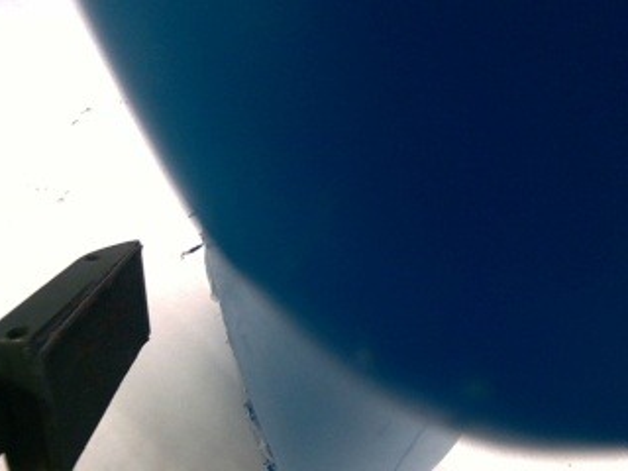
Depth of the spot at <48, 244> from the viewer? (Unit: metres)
0.183 metres
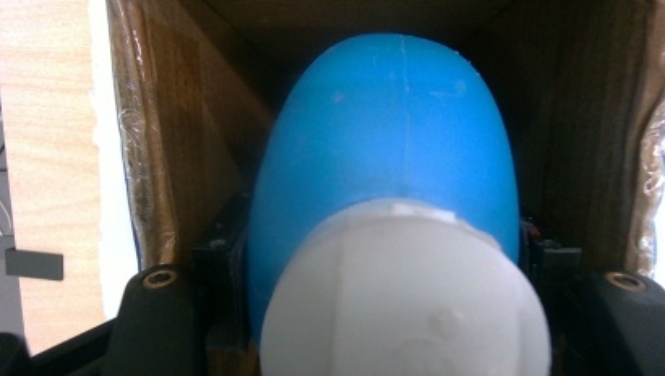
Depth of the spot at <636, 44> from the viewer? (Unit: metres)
0.067 metres
